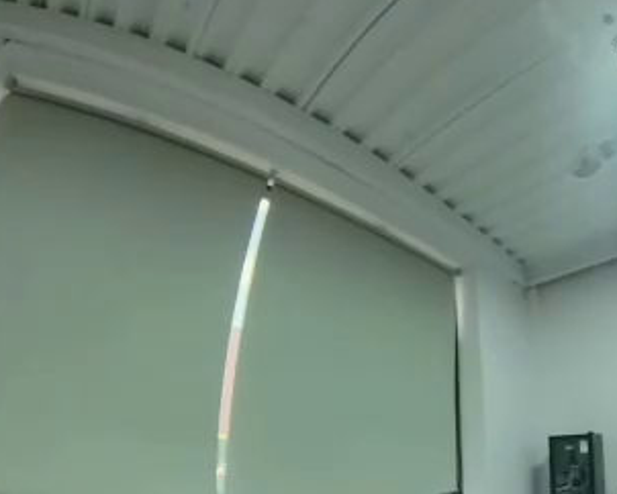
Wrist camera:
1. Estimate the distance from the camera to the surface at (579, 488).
About 114 centimetres from the camera.
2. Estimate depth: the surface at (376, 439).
About 154 centimetres from the camera.
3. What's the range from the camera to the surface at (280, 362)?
I'd estimate 155 centimetres.
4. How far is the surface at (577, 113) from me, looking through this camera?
Close to 141 centimetres.
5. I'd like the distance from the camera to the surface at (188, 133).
I'd estimate 186 centimetres.
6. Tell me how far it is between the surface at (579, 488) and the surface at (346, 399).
~191 centimetres
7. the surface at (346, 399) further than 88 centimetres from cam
yes
